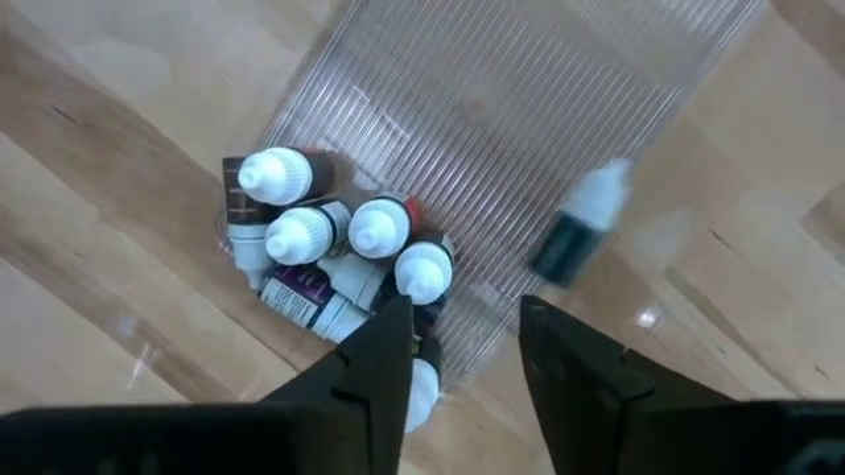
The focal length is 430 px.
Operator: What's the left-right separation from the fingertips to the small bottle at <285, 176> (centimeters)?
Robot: Estimate: 5.4 centimeters to the left.
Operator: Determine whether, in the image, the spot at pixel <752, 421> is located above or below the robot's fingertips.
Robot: In the image, the spot at pixel <752, 421> is below the robot's fingertips.
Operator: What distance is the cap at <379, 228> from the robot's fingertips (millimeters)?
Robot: Roughly 36 millimeters.
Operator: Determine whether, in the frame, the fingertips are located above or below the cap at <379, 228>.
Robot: In the frame, the fingertips are below the cap at <379, 228>.
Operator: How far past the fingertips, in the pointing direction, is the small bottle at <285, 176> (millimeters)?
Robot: About 31 millimeters.
